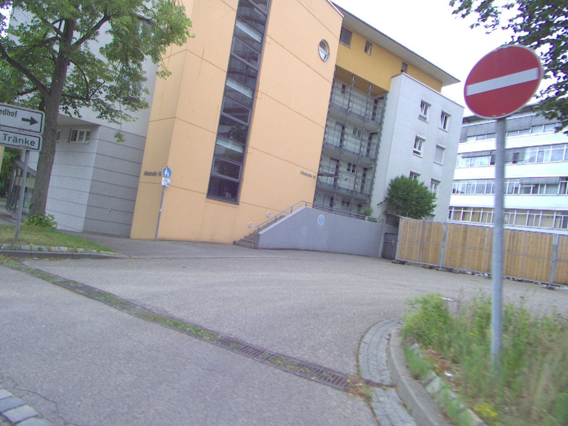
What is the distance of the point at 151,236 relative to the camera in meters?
14.2

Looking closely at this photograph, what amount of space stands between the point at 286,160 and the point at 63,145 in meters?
11.6

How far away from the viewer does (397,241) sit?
2051 centimetres

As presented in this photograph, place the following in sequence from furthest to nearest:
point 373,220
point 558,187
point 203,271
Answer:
point 558,187 > point 373,220 > point 203,271

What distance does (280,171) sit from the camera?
19232 millimetres

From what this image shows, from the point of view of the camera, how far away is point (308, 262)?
1292 cm

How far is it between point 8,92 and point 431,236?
17433mm

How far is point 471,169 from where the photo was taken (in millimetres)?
47460

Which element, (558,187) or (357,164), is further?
(558,187)

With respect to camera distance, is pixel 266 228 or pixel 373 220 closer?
pixel 266 228

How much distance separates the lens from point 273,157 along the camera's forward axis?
18729mm

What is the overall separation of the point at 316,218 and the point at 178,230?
764 centimetres

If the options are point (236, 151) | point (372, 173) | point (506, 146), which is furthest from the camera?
point (372, 173)

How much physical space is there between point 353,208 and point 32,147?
70.5 feet

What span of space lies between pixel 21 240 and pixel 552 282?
18.4m

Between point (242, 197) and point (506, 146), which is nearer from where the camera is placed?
point (506, 146)

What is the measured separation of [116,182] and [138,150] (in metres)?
1.83

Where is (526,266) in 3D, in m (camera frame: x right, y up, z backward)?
(10.11, -2.16, -15.24)

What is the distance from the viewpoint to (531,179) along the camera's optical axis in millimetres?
41391

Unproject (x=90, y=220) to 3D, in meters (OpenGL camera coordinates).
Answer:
(-9.06, -0.36, -15.88)

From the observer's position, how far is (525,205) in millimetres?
41562

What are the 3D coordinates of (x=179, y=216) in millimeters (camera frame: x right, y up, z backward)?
(-4466, -143, -14731)

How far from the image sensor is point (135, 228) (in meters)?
15.2
